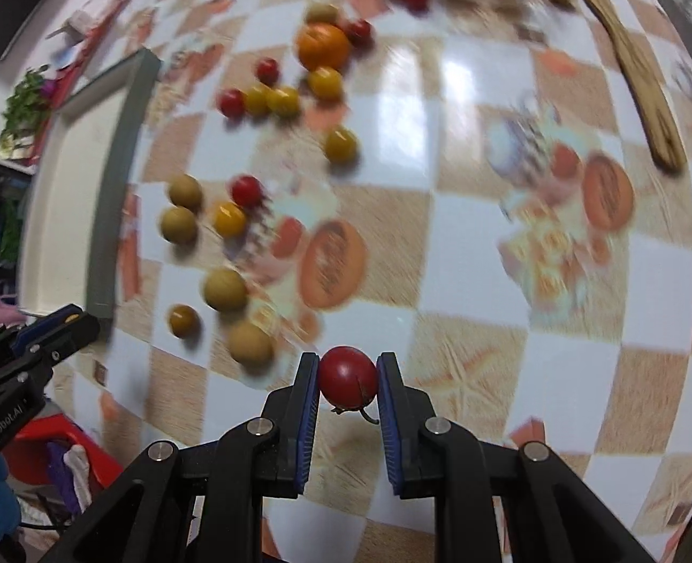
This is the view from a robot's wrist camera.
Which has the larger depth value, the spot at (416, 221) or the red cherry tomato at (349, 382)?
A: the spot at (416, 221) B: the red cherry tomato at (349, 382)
A

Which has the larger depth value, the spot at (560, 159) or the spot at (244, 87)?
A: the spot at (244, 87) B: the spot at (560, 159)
A

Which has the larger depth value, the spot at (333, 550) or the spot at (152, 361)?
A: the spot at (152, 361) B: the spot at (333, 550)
A

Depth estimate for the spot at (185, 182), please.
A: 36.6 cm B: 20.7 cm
B

